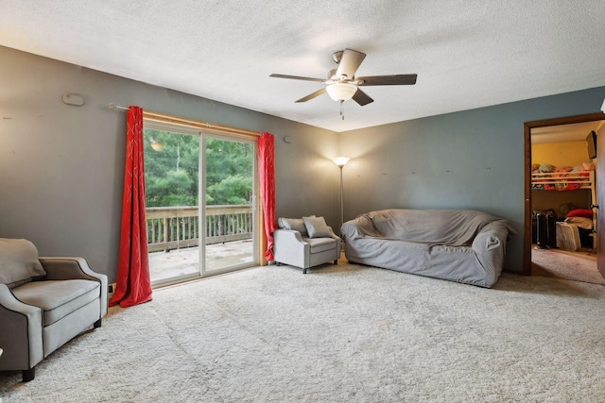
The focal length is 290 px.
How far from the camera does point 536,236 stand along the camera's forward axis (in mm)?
6125

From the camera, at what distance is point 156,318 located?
2.71m

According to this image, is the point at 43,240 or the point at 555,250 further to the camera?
the point at 555,250

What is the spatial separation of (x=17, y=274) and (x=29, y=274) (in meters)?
0.11

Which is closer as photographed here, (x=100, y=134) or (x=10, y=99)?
(x=10, y=99)

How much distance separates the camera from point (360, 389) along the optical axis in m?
1.69

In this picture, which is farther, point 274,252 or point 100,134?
point 274,252

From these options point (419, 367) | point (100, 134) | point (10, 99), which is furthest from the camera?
point (100, 134)

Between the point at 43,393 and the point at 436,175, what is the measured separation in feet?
17.3

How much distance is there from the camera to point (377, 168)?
222 inches

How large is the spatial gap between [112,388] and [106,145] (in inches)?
96.9

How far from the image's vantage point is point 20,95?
105 inches

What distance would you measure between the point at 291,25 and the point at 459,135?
11.8 feet

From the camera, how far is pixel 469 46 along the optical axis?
263 cm

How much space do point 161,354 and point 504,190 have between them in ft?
15.7

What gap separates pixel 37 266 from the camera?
7.82ft

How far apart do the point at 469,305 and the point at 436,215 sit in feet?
6.25

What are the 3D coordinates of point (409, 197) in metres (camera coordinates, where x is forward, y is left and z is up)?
(5.24, -1.96, 0.07)

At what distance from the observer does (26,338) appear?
5.79 feet

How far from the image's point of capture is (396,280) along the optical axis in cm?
383

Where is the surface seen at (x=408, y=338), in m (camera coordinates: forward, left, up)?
(2.29, -0.85, -1.10)

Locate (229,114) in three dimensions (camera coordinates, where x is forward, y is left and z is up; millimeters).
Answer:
(4285, 1095, 1300)

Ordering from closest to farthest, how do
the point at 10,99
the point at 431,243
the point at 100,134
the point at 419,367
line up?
the point at 419,367
the point at 10,99
the point at 100,134
the point at 431,243
